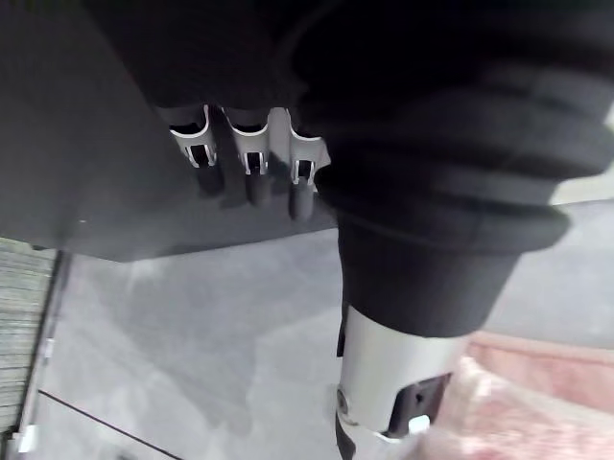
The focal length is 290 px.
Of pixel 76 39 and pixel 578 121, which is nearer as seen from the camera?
pixel 578 121

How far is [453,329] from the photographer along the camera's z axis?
6.4 centimetres

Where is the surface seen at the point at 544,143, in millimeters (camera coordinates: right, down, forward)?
(36, -15, 45)

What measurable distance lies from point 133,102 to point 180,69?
67mm

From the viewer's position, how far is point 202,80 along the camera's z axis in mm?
74

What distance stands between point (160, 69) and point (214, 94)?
1.4cm

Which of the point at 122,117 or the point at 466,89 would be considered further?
the point at 122,117

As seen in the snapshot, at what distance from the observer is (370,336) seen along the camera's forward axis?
7.4 centimetres

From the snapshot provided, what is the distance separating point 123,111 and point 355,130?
0.123 metres

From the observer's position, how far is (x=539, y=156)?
0.046m

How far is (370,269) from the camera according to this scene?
0.065 m

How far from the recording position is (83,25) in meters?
0.087

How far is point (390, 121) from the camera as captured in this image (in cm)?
5.0

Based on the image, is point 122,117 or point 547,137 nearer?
point 547,137

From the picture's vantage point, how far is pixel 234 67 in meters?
0.067

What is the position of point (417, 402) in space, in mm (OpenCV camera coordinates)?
(31, 49, 85)

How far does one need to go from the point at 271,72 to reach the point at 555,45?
0.166 ft

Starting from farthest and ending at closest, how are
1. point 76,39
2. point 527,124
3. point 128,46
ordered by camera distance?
point 76,39 > point 128,46 > point 527,124

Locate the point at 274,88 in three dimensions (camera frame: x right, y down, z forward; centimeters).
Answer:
(-0.9, -3.6, 6.9)

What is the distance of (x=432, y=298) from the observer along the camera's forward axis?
0.060 metres

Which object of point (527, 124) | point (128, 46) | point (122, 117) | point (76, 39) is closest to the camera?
point (527, 124)

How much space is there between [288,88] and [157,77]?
38 millimetres
